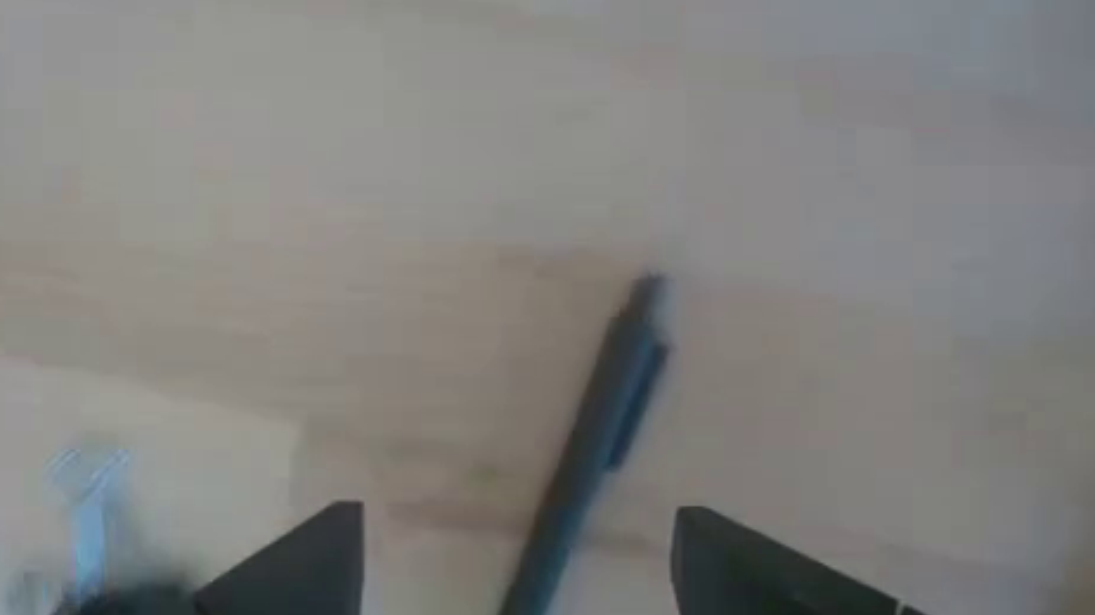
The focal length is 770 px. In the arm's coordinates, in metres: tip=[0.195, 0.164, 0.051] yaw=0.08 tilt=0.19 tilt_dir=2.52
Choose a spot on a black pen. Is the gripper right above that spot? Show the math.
Black pen: at (559, 533)
Spot straight below the gripper: (547, 416)
Gap right in the image ≈ 0.004 m
Gap up in the image ≈ -0.027 m
Image right, in the arm's axes = (cos(yaw), sin(yaw)) = (cos(0.08), sin(0.08)) = (0.997, 0.080)
Image up, in the arm's axes = (-sin(yaw), cos(yaw)) = (-0.080, 0.997)
Move = gap right * image right + gap up * image up = 0.004 * (0.997, 0.080) + (-0.027) * (-0.080, 0.997) = (0.006, -0.027) m
New position = tip + move = (0.195, 0.164) + (0.006, -0.027) = (0.201, 0.137) m
Distance to move = sqrt(0.006^2 + (-0.027)^2) = 0.028 m
Lined up (within 0.02 m)? 0.028 >= 0.02, so no
